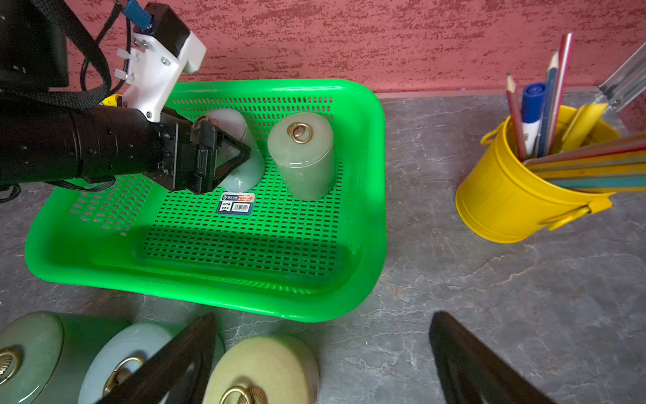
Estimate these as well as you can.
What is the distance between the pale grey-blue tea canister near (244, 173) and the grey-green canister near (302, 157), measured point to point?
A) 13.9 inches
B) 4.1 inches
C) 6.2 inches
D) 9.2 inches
B) 4.1 inches
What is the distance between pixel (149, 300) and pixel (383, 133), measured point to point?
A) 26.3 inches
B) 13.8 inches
B) 13.8 inches
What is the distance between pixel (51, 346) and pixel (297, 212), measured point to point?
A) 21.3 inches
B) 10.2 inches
B) 10.2 inches
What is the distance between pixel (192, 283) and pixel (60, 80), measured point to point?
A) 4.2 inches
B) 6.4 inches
B) 6.4 inches
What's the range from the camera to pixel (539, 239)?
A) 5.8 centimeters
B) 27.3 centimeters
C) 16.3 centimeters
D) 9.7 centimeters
B) 27.3 centimeters
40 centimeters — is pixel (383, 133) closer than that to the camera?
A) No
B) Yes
B) Yes
